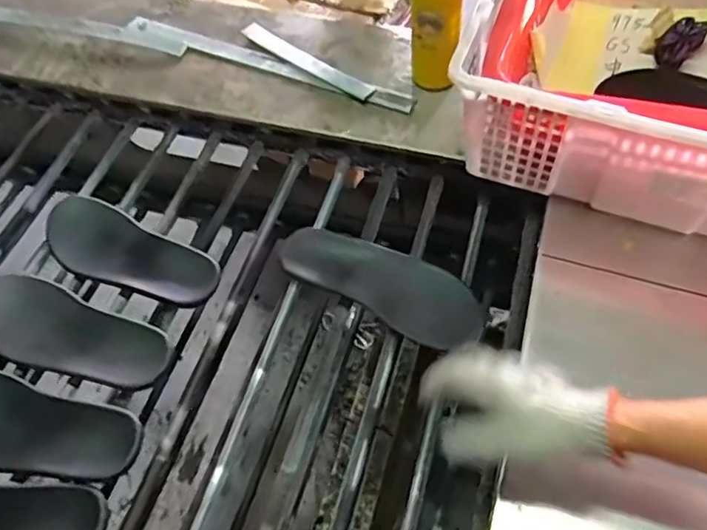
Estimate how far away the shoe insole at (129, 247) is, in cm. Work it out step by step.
Edge pixels: (46, 218), (212, 294)
Actual span ≈ 22.0 cm
Span in pixels = √((212 - 46)² + (294 - 218)²) = 183 px
Focal length ≈ 580 px
Distance from the camera = focal length × actual span / span in pixels = 580 × 22.0 / 183 = 69.7 cm
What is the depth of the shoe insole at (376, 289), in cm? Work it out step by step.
Edge pixels: (287, 238), (481, 335)
Actual span ≈ 24.9 cm
Span in pixels = √((481 - 287)² + (335 - 238)²) = 217 px
Distance from the camera = focal length × actual span / span in pixels = 580 × 24.9 / 217 = 66.6 cm
